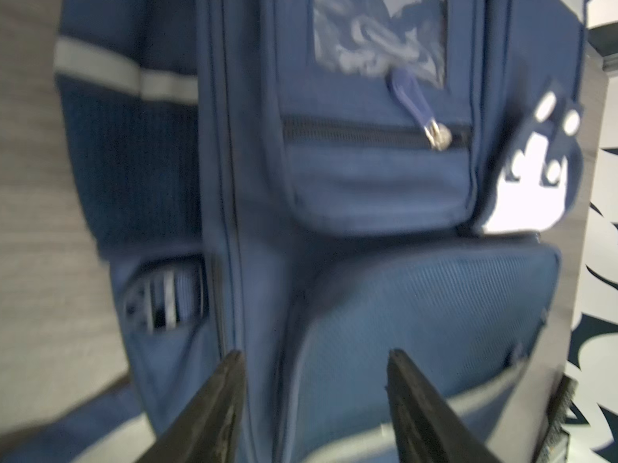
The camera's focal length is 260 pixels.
If the silver reflective strip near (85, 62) must leave the photo by the nearest side, which way does it travel, left or right?
left

To put the silver reflective strip at the image centre by turning the camera, should the camera turn left or right?
left

